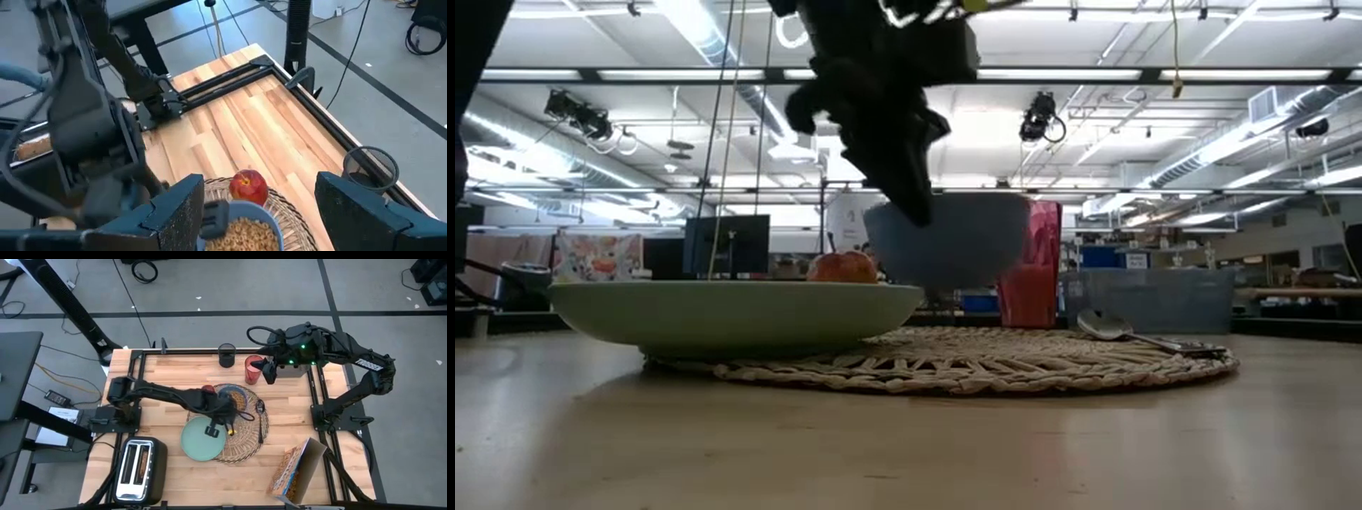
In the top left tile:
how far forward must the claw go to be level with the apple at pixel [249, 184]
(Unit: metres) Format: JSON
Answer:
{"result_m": 0.304}
